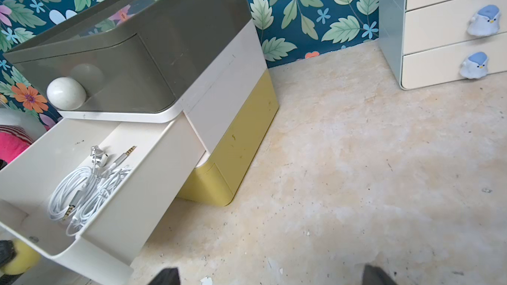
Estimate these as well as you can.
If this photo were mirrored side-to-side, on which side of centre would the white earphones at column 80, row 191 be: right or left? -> right
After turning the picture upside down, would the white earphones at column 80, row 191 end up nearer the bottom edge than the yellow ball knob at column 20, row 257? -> yes
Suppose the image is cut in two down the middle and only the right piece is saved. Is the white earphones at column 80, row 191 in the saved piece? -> no
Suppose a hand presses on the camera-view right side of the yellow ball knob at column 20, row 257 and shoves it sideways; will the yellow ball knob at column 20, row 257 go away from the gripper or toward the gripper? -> away from the gripper
